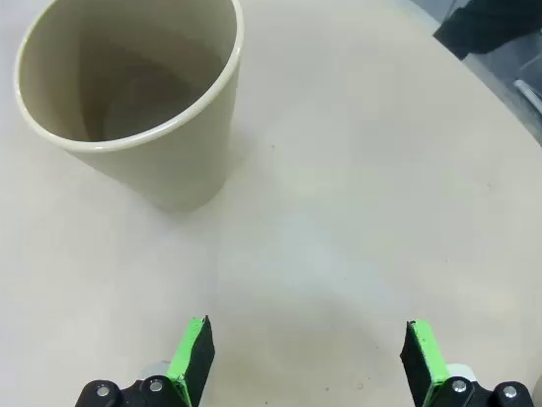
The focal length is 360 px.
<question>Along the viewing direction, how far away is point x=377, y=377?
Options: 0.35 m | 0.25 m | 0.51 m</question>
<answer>0.25 m</answer>
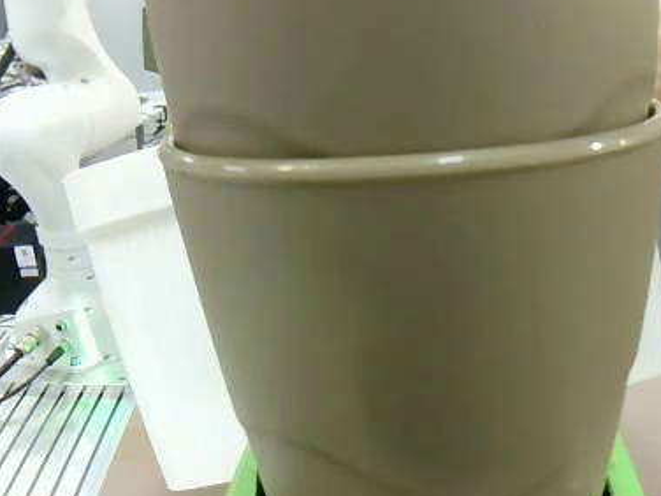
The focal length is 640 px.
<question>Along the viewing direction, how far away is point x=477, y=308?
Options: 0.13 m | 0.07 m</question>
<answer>0.07 m</answer>
